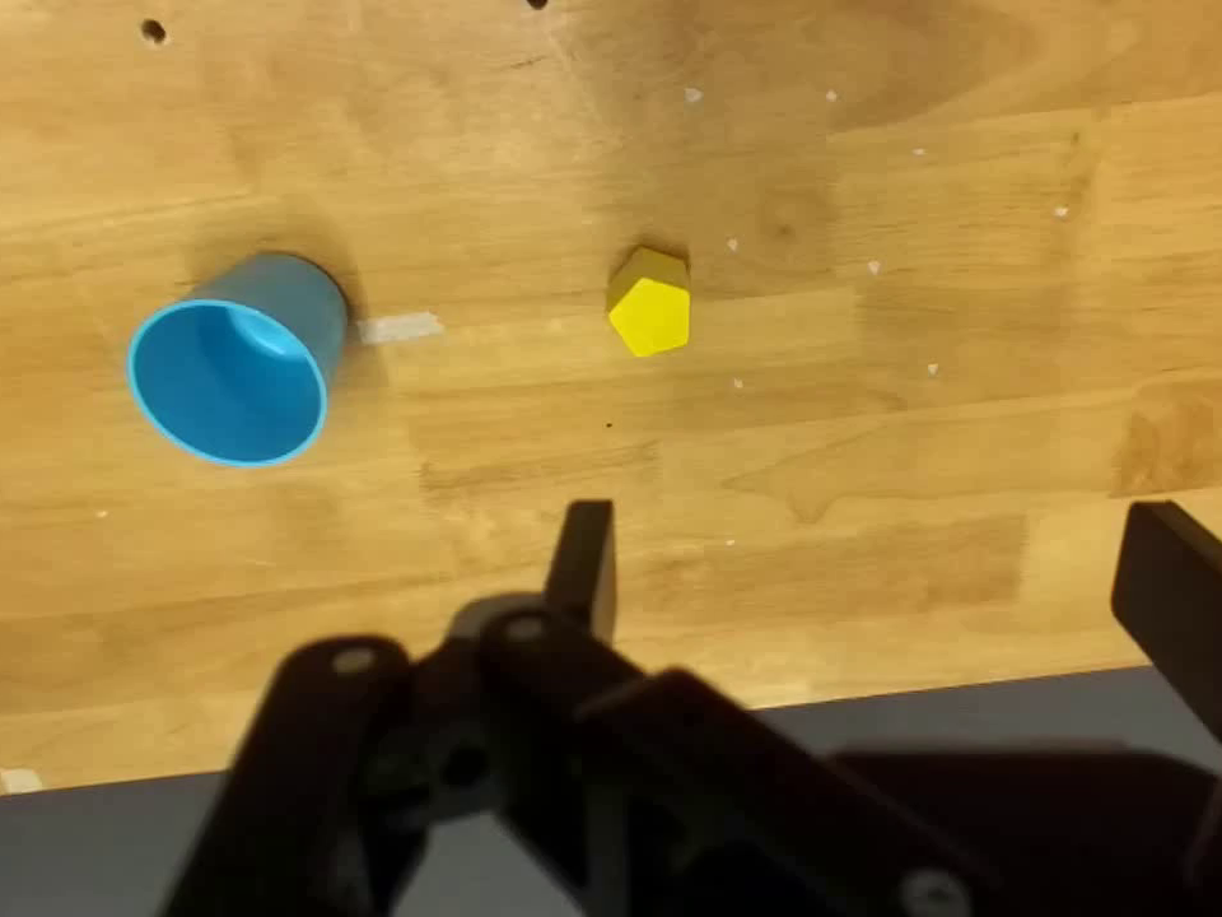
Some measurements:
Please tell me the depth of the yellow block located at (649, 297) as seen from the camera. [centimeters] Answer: 42.4
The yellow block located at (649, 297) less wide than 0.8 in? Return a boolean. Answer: false
